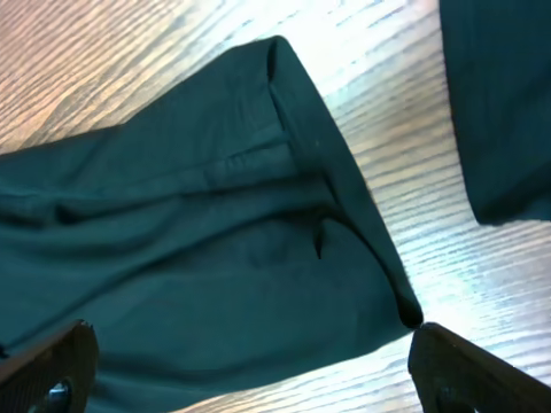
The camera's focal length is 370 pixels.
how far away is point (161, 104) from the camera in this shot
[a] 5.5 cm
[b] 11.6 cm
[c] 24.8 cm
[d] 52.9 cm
c

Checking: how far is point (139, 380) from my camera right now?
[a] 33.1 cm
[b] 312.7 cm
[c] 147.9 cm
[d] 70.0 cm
a

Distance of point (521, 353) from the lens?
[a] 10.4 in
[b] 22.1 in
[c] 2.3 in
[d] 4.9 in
a

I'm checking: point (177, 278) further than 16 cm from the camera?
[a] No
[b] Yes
b

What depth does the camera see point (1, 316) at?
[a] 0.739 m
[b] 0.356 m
b

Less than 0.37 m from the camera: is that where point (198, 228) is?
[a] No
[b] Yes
b

